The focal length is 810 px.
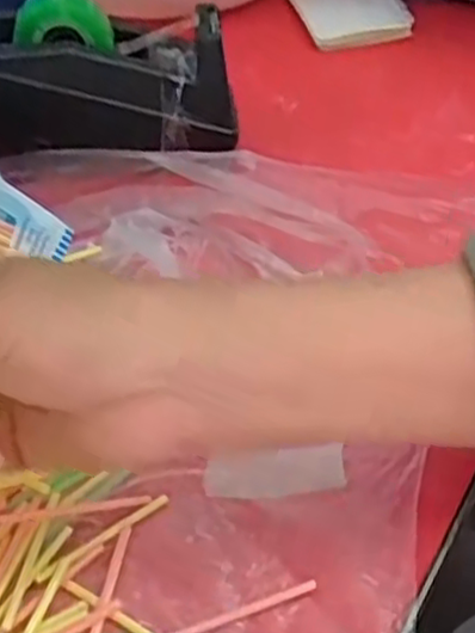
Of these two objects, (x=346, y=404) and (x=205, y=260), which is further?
(x=205, y=260)

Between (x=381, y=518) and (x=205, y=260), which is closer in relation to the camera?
(x=381, y=518)

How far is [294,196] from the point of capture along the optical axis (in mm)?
450

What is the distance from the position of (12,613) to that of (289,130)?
374mm

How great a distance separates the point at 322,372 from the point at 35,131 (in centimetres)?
30.7

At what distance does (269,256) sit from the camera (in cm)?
44.2

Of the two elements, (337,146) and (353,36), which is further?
(353,36)

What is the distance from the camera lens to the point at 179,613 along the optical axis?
1.028ft

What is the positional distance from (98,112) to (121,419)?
0.281 metres

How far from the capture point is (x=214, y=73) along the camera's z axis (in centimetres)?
48.9

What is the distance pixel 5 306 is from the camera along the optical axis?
25.2cm

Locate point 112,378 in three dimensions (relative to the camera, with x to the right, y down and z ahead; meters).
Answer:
(-0.038, 0.019, 0.253)

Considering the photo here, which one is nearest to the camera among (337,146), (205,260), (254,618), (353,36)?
(254,618)

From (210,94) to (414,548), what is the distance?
0.961 feet

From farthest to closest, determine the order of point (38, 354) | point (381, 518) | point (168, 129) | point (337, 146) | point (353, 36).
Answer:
1. point (353, 36)
2. point (337, 146)
3. point (168, 129)
4. point (381, 518)
5. point (38, 354)

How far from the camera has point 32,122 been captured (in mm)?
497

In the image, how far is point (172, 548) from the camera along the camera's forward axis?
0.334m

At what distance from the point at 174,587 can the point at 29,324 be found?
5.27 inches

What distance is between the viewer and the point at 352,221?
1.432ft

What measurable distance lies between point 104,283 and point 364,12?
47.3 centimetres

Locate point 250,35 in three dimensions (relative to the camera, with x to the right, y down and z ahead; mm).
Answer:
(10, -206, 618)

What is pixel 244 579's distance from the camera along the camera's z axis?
1.051 ft

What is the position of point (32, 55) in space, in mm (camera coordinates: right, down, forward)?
(-113, -143, 471)
